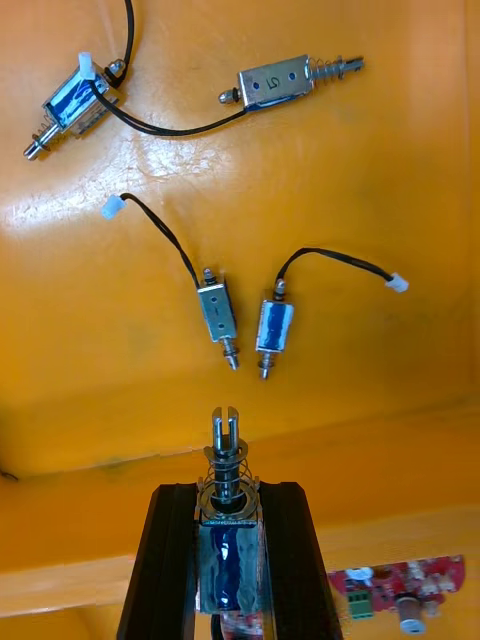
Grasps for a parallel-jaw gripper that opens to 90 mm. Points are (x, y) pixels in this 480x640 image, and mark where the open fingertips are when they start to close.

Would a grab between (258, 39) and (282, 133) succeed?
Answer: Yes

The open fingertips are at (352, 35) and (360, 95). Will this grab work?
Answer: Yes

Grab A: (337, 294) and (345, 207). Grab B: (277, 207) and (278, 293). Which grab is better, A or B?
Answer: A

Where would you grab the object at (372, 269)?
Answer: [[333, 281], [336, 219]]

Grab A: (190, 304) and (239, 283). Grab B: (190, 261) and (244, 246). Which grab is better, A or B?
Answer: A

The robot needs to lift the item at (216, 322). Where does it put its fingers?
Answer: [[204, 241], [228, 387]]

